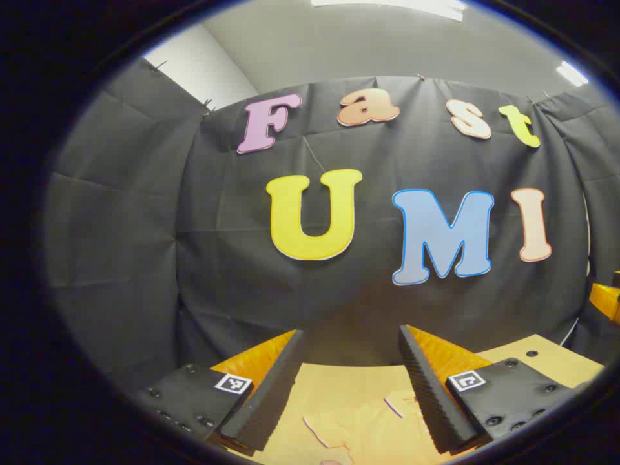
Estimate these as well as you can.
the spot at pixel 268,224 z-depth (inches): 27.9
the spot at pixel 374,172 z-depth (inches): 24.9
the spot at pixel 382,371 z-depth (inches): 20.6
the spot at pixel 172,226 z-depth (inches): 31.4
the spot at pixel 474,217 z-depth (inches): 20.2
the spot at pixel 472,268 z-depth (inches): 19.7
